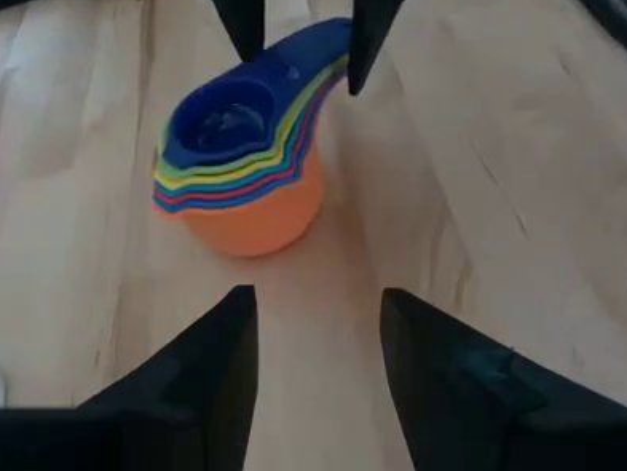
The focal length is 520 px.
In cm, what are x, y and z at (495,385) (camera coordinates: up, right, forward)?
(-1.9, 2.3, 6.8)

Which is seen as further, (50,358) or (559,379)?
(50,358)

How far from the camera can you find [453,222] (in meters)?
0.27

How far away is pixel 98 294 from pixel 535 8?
13.04 inches

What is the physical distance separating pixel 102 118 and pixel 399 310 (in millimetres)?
339

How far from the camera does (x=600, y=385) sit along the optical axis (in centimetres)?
21.4

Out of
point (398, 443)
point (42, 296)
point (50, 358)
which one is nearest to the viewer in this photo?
point (398, 443)

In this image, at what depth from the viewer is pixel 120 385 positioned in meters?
0.06

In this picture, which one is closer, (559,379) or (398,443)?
(559,379)

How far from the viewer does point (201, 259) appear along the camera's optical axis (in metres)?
0.28

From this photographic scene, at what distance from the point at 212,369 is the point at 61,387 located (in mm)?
225

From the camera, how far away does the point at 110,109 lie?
14.82 inches

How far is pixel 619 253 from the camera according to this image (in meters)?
0.24

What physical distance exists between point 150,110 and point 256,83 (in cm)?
14.8

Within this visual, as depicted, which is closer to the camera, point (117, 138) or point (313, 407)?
point (313, 407)

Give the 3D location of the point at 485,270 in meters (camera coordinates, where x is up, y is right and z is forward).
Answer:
(-0.016, 0.081, 0.250)

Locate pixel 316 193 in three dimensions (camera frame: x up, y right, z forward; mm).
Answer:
(21, 1, 261)

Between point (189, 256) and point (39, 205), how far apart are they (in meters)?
0.13

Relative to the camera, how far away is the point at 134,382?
0.06 metres

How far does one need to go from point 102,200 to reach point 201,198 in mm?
124

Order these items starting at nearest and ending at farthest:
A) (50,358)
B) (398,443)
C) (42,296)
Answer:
(398,443)
(50,358)
(42,296)

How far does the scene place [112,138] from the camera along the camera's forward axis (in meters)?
0.36

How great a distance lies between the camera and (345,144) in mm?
311
